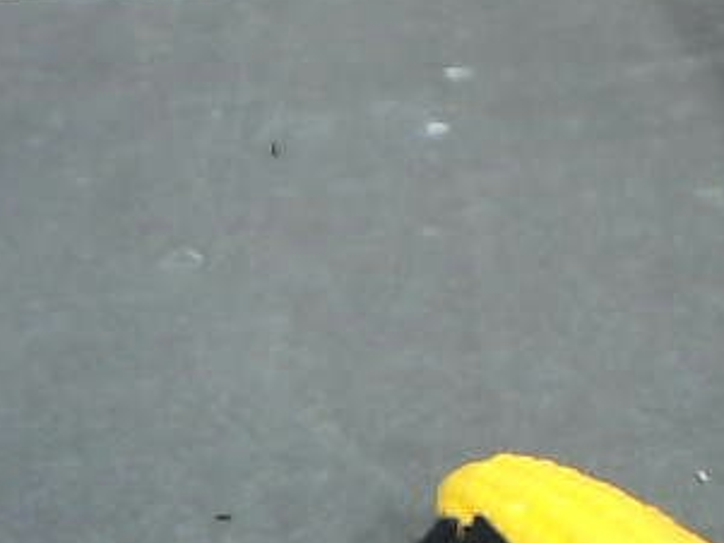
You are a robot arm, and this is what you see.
Which lies at a shorter distance from the camera: the surface at <22, 520> or the surface at <232, 82>?
The surface at <22, 520>.

Which lies at a shorter distance from the camera: the surface at <426, 455> or the surface at <362, 308>?
The surface at <426, 455>.

Give me the depth of the surface at <49, 488>.
Approx. 12.6 inches.

What is the depth value of the surface at <602, 469>?
Approx. 11.9 inches.

